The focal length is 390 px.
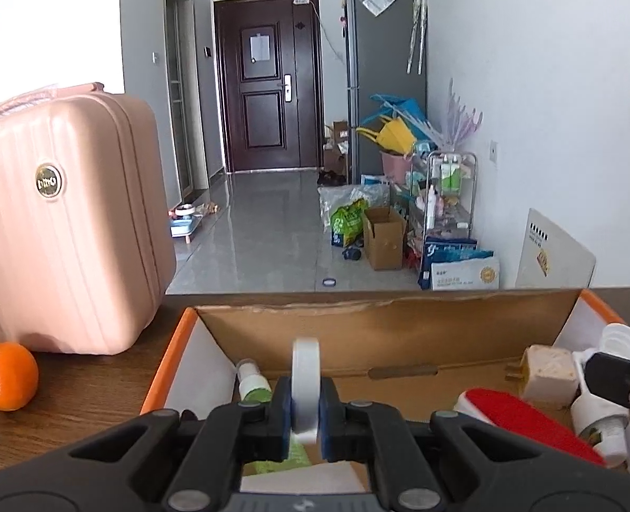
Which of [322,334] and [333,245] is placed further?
[333,245]

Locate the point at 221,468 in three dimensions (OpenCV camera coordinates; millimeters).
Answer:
(-17, 40, 65)

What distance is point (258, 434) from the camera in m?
0.089

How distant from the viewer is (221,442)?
0.075 m

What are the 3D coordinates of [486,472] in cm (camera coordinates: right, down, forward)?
(3.3, 4.0, 6.1)

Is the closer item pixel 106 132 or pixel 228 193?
pixel 106 132

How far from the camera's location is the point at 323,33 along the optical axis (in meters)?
3.908

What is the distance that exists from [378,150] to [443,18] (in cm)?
105.0

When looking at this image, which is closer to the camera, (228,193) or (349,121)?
(349,121)

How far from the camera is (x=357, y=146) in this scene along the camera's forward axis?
2.779m

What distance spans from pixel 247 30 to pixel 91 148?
14.632ft

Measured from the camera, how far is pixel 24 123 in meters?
0.223

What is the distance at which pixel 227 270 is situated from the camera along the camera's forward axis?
228.3cm

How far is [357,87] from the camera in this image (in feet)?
8.571

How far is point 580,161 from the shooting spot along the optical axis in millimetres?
943

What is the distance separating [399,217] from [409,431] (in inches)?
84.05

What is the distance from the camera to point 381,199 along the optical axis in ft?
8.261

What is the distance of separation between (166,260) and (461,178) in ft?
5.119

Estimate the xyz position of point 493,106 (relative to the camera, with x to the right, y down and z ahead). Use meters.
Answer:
(0.786, -0.674, 1.531)

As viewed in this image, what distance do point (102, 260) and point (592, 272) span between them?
110.7cm

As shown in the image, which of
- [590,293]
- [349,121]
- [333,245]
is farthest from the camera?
[349,121]

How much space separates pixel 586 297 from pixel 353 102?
2.624 metres

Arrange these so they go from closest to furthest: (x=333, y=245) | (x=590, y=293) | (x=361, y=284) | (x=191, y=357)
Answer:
(x=191, y=357) → (x=590, y=293) → (x=361, y=284) → (x=333, y=245)
